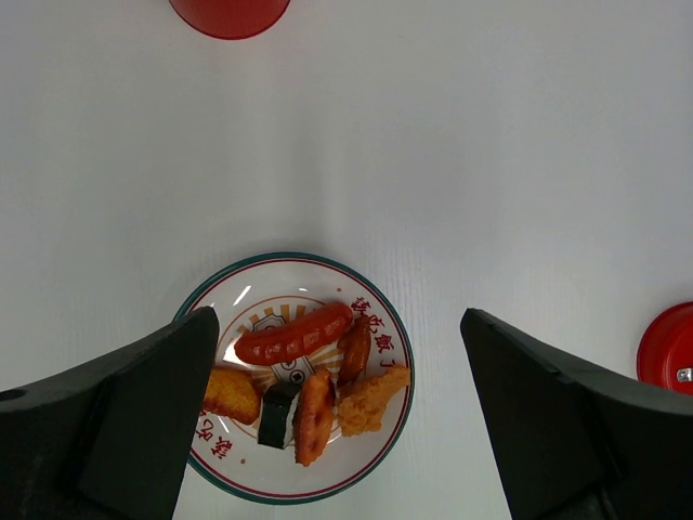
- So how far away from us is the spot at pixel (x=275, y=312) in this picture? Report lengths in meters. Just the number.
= 0.343
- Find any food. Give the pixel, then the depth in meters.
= (x=292, y=334), 0.321 metres
